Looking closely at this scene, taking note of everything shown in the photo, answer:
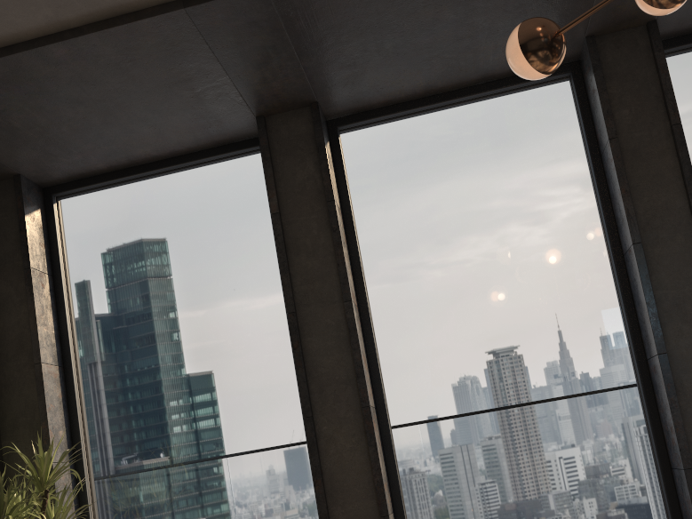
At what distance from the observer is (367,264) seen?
4.76m

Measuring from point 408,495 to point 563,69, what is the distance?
2648 mm

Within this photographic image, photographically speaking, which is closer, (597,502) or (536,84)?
(597,502)

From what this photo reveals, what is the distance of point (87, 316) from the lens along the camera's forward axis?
4.97 meters

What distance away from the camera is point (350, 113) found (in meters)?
4.95

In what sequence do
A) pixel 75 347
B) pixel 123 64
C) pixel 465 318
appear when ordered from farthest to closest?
pixel 75 347 → pixel 465 318 → pixel 123 64

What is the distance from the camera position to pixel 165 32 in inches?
150

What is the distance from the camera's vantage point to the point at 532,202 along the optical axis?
468 cm

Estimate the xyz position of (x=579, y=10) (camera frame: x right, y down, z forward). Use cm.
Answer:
(121, -128, 428)

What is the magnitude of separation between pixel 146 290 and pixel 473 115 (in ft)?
7.50

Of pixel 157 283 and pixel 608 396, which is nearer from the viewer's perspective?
pixel 608 396

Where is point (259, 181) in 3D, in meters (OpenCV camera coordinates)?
(-0.54, -0.48, 5.00)

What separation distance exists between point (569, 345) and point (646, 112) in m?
1.33

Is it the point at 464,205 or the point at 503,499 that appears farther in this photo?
the point at 464,205

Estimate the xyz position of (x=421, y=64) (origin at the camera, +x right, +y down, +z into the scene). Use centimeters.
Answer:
(42, -107, 453)

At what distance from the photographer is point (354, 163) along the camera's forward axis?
16.1 feet

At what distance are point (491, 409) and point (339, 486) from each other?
3.21ft

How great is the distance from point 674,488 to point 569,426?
2.07 ft

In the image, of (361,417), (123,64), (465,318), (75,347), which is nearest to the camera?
(123,64)

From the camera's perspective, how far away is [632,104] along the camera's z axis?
4448 millimetres

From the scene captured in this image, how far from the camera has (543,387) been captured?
14.5ft

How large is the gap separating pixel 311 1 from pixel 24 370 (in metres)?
2.71

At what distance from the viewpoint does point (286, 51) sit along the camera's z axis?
4.15 metres
